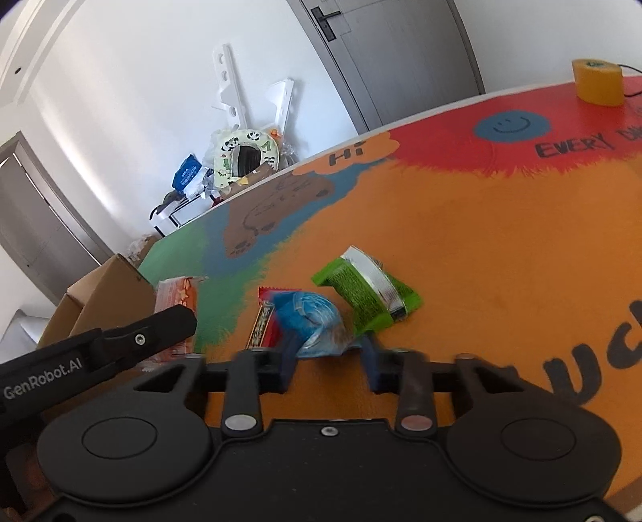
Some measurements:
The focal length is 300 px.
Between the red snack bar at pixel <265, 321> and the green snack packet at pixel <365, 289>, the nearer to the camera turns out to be the green snack packet.
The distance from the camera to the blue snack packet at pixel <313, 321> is 0.144 m.
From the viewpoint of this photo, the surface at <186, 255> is 0.399 m away.
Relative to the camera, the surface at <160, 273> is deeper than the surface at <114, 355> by 0.326 m.
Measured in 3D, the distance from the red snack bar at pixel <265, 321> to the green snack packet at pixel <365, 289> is 0.073 m.
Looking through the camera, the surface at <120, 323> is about 0.196 m away.
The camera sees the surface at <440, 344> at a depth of 0.149 m.
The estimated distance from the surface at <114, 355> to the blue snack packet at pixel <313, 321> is 0.092 m.
